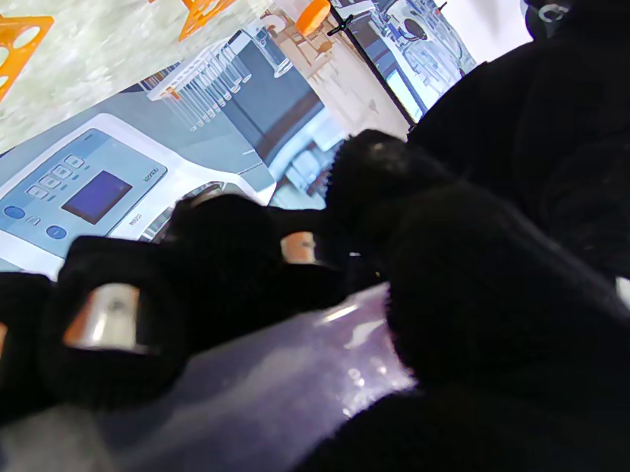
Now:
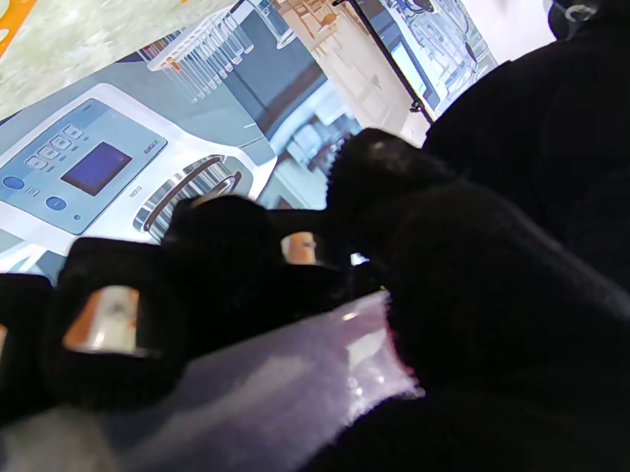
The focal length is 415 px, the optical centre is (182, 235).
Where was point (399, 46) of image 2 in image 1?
[394, 73]
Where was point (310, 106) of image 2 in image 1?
[308, 133]
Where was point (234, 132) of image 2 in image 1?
[233, 159]
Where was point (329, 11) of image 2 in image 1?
[325, 40]
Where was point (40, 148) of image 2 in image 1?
[41, 178]
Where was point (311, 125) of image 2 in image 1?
[309, 151]
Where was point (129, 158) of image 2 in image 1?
[129, 187]
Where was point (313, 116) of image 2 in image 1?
[311, 142]
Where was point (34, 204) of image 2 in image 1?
[34, 233]
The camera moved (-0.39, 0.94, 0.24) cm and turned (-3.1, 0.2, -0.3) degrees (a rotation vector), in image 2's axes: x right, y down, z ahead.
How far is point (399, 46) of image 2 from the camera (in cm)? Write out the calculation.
Match in image 1: (394, 73)
Lens distortion: small
Corrected for the turn = (394, 73) rotated by (3.1, -0.2, 0.3) degrees = (398, 48)
Shift in y = 48 − 46 = 2 px, too small to triangulate
Depth ≈ 151.1 cm
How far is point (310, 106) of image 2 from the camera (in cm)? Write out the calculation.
Match in image 1: (308, 133)
Lens distortion: small
Corrected for the turn = (308, 133) rotated by (3.1, -0.2, 0.3) degrees = (309, 110)
Shift in y = 110 − 106 = 4 px, too small to triangulate
Depth ≈ 122.1 cm
